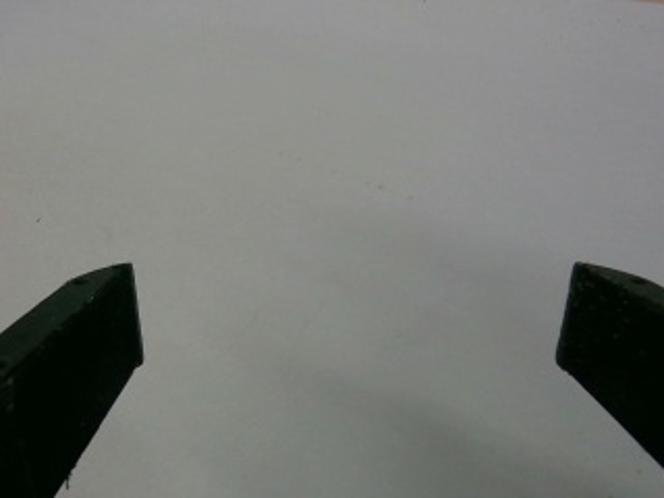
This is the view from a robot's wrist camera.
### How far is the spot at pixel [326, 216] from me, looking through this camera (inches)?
Around 7.3 in

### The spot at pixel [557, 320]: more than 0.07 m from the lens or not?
Yes

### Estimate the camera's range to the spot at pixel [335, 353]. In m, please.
Around 0.145 m

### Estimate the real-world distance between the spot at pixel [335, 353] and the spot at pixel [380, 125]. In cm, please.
Around 12.6 cm

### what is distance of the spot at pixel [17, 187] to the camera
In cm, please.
Around 20.3 cm

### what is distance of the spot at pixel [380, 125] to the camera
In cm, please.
Around 22.4 cm

